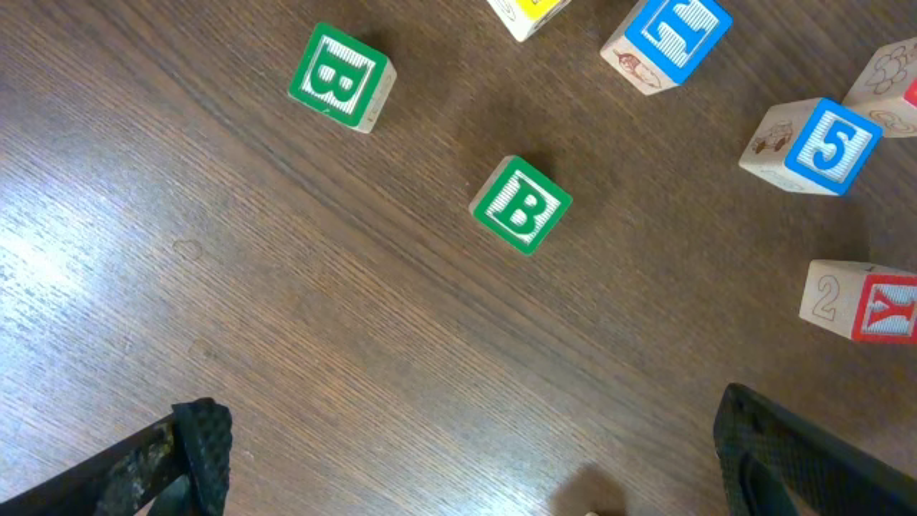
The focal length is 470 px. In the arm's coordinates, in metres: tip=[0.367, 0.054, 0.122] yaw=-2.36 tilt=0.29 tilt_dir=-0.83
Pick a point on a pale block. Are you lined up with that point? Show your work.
Pale block: at (880, 99)
Going straight down, the gripper lands at: (453, 282)
Offset right in the picture: about 0.176 m
Offset up in the picture: about 0.086 m
Picture right, in the arm's axes = (cos(yaw), sin(yaw)) = (cos(-2.36), sin(-2.36)) = (-0.710, -0.704)
Picture up, in the arm's axes = (-sin(yaw), cos(yaw)) = (0.704, -0.710)
Move = offset right * picture right + offset up * picture up = 0.176 * (-0.710, -0.704) + 0.086 * (0.704, -0.710) = (-0.064, -0.185) m
New position = tip + move = (0.367, 0.054) + (-0.064, -0.185) = (0.303, -0.131) m
Distance to move = sqrt((-0.064)^2 + (-0.185)^2) = 0.196 m
Lined up (within 0.02 m)? 0.196 >= 0.02, so no
